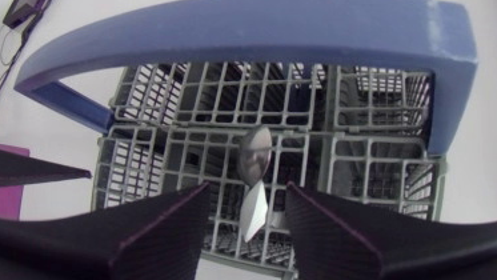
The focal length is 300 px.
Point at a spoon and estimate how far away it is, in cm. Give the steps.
Position in the image: (256, 142)
Opposite edges: (248, 240), (256, 127)
Apparent size = sqrt((256 - 248)^2 + (240 - 127)^2) = 113 px
Actual size ≈ 5.0 cm
Depth = focal length * actual size / apparent size = 300 * 5.0 / 113 = 13.3 cm
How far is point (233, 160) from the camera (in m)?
0.17
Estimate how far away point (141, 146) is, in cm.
19.8
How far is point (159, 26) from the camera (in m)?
0.07
